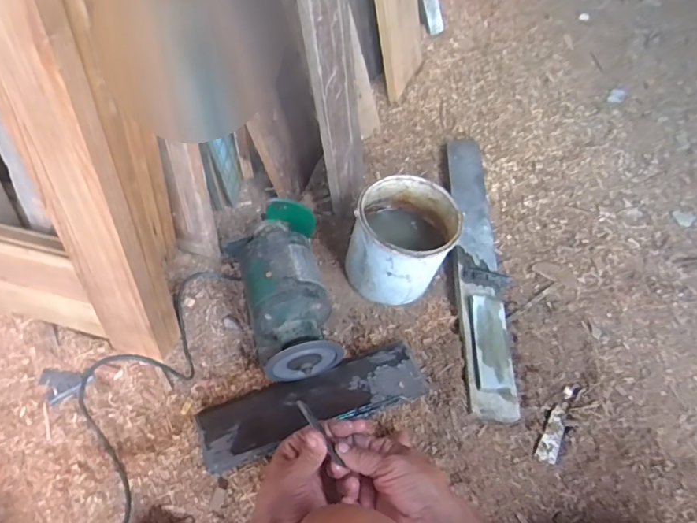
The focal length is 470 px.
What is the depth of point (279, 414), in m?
0.761
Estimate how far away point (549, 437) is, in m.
0.763
